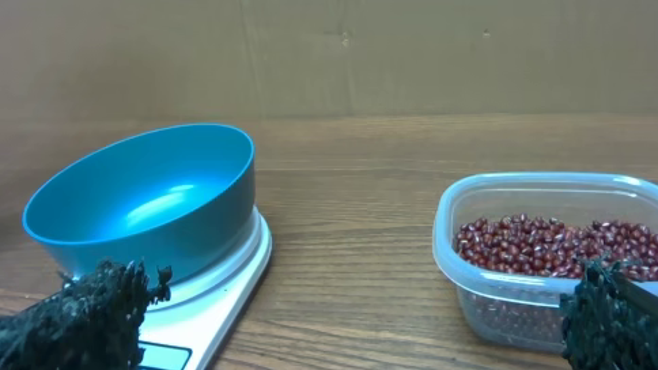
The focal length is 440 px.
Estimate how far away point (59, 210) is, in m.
0.34
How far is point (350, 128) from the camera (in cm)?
61.6
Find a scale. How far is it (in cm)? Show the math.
Location: (186, 325)
Edges: (181, 282), (236, 318)
Size in pixels = sqrt((236 - 181)**2 + (318 - 282)**2) = 66 px
Real size ~ 4.7 cm
Depth = focal length * real size / size in pixels = 440 * 4.7 / 66 = 31.3 cm
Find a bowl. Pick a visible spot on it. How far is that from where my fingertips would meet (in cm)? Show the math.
Where the fingertips would meet: pixel (362, 290), depth ~ 9.5 cm
Bowl: pixel (147, 203), depth ~ 40.7 cm
Forward = object depth - fingertip depth = 40.7 - 9.5 = 31.2 cm
Right of the fingertips ~ -20.0 cm
Down from the fingertips ~ 3.4 cm
Distance = sqrt(forward**2 + right**2 + down**2) = sqrt(31.2**2 + (-20.0)**2 + 3.4**2) = 37.2 cm
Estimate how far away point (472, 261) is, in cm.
29.8
